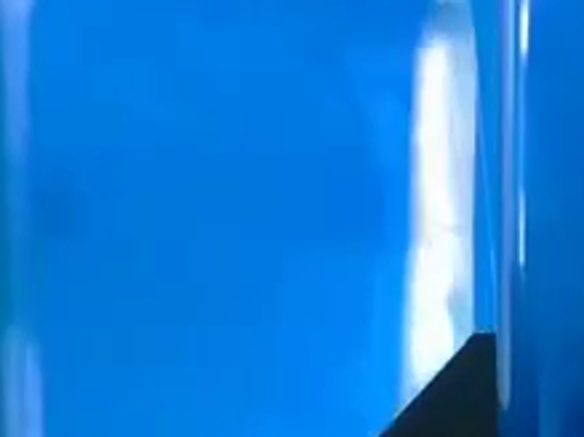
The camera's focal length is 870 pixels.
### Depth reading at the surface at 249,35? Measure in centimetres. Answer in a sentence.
The surface at 249,35 has a depth from the camera of 19.4 centimetres.

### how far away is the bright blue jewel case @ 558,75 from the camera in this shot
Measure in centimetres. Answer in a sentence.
The bright blue jewel case @ 558,75 lies at roughly 6.6 centimetres from the camera.

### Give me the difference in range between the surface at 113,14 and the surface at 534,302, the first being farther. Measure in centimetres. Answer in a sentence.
From the camera, the surface at 113,14 is more distant than the surface at 534,302 by 11.3 centimetres.

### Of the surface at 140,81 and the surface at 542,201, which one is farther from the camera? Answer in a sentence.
Of the surface at 542,201 and the surface at 140,81, the one sitting further away is the surface at 140,81.

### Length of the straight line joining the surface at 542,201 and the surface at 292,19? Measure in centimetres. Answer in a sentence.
A straight line from the surface at 542,201 to the surface at 292,19 would be 13.9 centimetres long.

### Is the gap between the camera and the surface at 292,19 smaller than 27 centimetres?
yes

